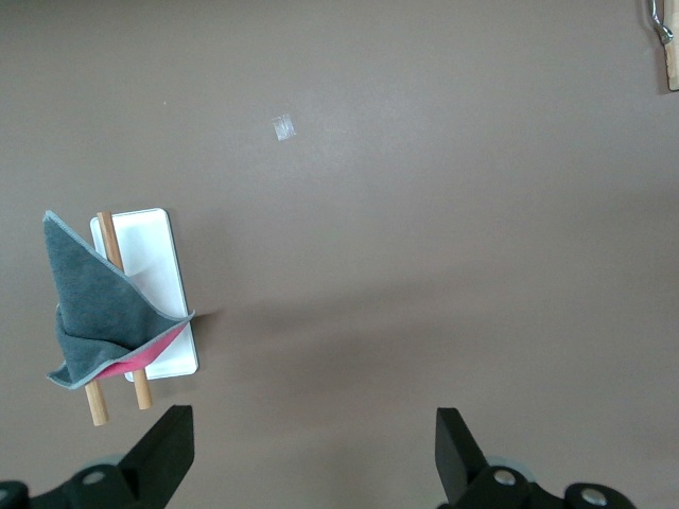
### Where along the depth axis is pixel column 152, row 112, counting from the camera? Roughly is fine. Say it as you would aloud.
Fifty-five centimetres.

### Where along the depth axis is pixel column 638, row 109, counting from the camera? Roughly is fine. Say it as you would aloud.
Fifty-four centimetres.

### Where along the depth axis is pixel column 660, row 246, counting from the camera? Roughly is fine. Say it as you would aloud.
Fifty-seven centimetres.

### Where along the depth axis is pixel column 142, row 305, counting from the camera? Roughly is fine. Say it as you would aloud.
Forty-nine centimetres.

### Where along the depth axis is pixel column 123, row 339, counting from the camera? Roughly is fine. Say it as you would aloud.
Forty-seven centimetres.

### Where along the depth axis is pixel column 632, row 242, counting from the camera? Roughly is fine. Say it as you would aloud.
Fifty-seven centimetres.

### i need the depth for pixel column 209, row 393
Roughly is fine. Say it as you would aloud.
Sixty centimetres.

